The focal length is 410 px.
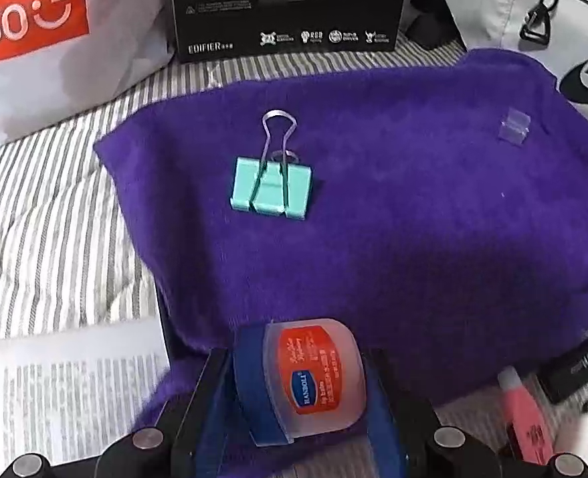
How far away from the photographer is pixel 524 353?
0.574 ft

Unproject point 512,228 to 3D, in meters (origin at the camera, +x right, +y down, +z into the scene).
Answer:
(0.133, -0.007, 0.226)

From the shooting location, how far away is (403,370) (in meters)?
0.17

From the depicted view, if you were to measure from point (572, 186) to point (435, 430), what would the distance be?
0.27 metres

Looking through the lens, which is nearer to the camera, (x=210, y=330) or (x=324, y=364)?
(x=324, y=364)

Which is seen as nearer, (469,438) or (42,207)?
(469,438)

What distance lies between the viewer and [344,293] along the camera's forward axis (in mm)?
196

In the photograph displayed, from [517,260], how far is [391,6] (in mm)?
263

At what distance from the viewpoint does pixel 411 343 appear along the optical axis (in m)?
0.18

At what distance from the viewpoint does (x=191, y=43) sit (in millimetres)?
327

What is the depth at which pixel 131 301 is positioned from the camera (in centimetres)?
19.5

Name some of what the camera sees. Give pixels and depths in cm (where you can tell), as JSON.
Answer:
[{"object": "mint green binder clip", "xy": [271, 187], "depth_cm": 22.2}, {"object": "pink marker", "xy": [524, 414], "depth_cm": 14.2}, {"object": "purple towel", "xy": [437, 206], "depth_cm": 23.5}, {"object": "dark tube", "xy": [584, 360], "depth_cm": 16.7}, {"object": "small clear plastic cap", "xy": [516, 124]}]

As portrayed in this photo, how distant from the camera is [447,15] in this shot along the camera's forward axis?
0.38m

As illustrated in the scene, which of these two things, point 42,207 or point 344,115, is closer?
point 42,207

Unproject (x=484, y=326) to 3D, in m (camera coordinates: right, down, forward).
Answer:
(0.095, 0.043, 0.185)

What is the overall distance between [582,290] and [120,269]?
0.869 feet

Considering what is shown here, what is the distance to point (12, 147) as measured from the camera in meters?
0.27

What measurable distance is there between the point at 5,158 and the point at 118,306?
0.19m
